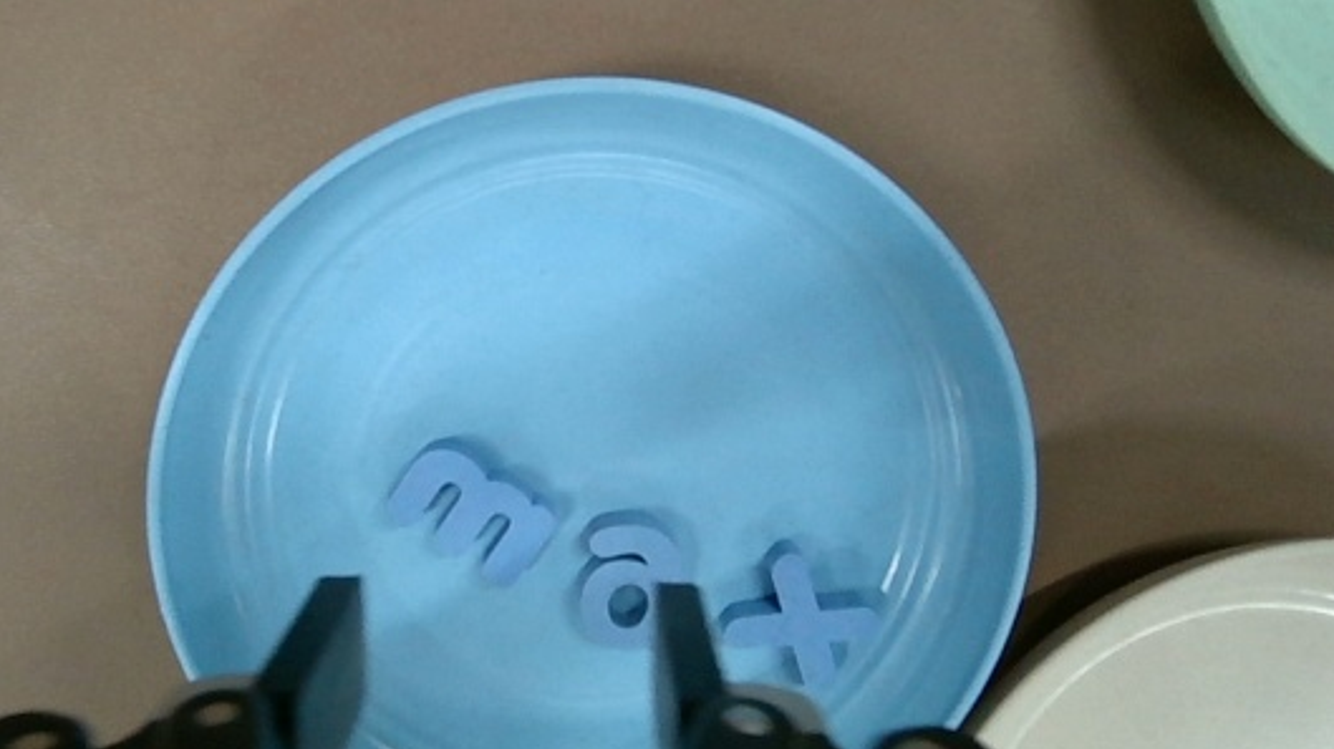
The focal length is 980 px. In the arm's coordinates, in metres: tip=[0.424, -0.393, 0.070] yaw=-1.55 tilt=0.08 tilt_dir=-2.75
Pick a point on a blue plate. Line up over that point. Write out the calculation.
Blue plate: pixel (586, 233)
Where the gripper would land: (516, 505)
Offset right in the picture ≈ 0.018 m
Offset up in the picture ≈ 0.065 m
Picture right, in the arm's axes = (cos(yaw), sin(yaw)) = (cos(-1.55), sin(-1.55)) = (0.021, -1.000)
Picture up, in the arm's axes = (-sin(yaw), cos(yaw)) = (1.000, 0.021)
Move = offset right × picture right + offset up × picture up = 0.018 × (0.021, -1.000) + 0.065 × (1.000, 0.021) = (0.065, -0.017) m
New position = tip + move = (0.424, -0.393) + (0.065, -0.017) = (0.489, -0.410) m
Length of the move = √(0.065² + (-0.017)²) = 0.067 m
Already lined up (within 0.02 m)? 0.067 ≥ 0.02, so no
